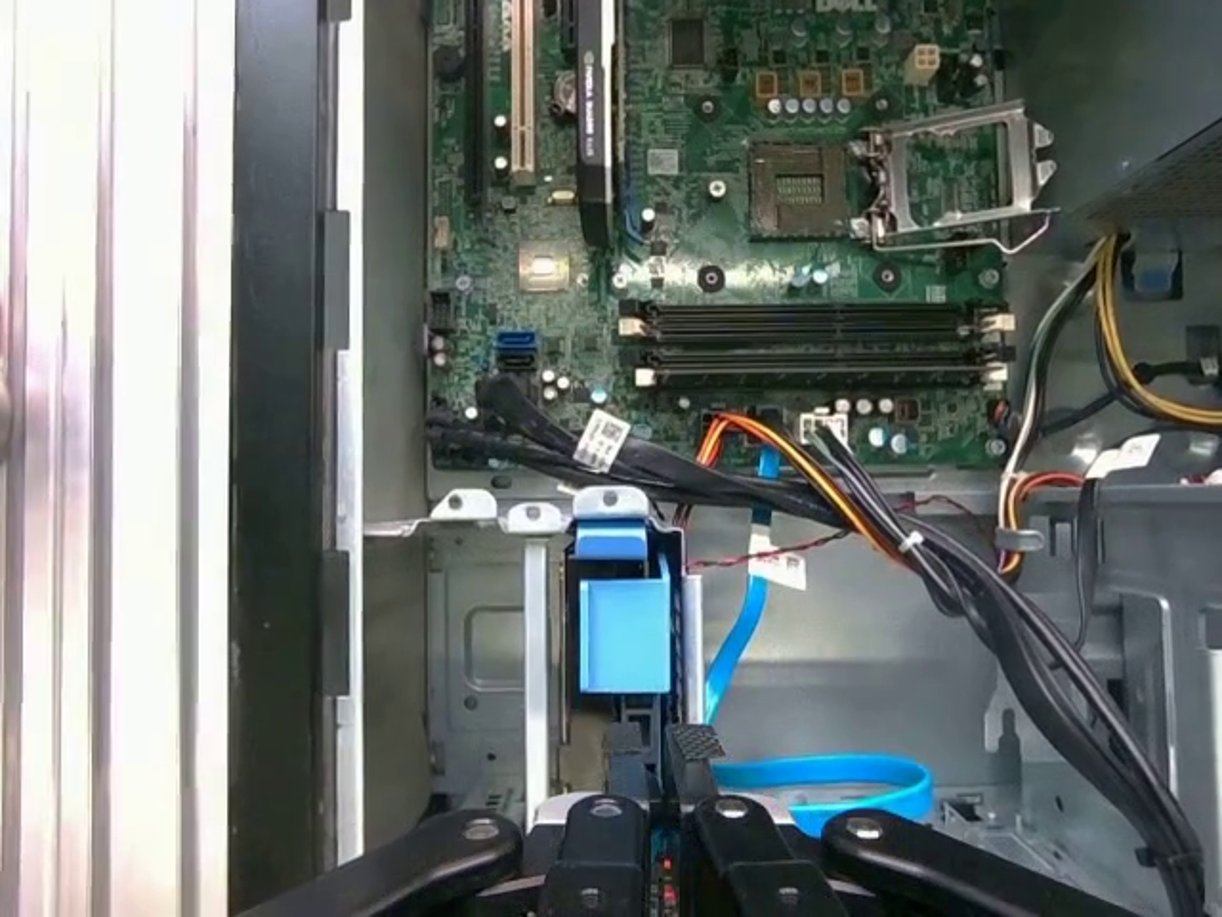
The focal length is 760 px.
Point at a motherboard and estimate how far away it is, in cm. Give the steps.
Pixel: (655, 249)
Edge pixels: (432, 234), (974, 234)
Size in pixels = 974 − 432 = 542 px
Real size ≈ 22.4 cm
Distance from the camera = focal length × real size ÷ size in pixels = 760 × 22.4 ÷ 542 = 31.4 cm
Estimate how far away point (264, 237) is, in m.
0.164
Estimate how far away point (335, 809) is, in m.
0.163
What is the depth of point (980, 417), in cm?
31.8
